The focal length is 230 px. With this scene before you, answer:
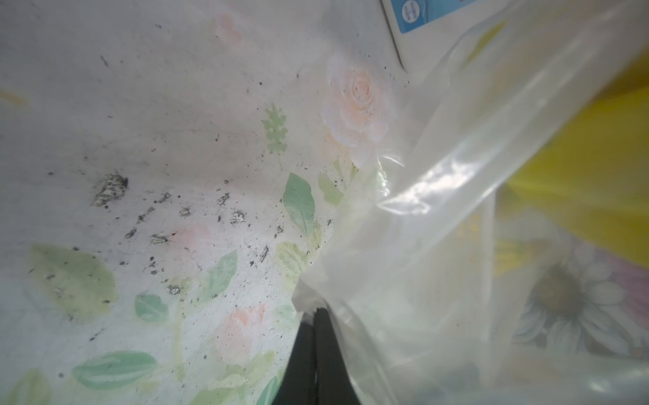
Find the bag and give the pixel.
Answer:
(439, 210)

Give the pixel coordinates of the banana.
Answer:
[597, 158]

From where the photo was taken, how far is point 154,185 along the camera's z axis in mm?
131

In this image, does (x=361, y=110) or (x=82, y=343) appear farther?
(x=361, y=110)

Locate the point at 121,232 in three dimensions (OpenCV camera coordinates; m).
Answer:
(-0.106, 0.019, 0.123)

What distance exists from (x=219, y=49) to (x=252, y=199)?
0.313ft

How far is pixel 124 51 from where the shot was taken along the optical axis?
0.119m

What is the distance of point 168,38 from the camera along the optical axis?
13.0 cm

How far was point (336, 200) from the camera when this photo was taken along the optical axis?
0.739 ft

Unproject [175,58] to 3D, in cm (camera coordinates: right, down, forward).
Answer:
(-8.3, -7.6, 13.3)

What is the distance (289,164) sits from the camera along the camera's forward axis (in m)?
0.188

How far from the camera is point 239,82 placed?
0.516 feet

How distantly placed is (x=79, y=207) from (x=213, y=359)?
0.122 meters

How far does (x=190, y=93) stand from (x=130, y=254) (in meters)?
0.094

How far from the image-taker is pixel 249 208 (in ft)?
0.552

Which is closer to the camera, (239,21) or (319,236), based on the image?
(239,21)

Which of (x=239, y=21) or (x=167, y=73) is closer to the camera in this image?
(x=167, y=73)

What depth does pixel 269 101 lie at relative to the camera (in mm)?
172

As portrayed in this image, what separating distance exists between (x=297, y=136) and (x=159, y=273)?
13.1 centimetres
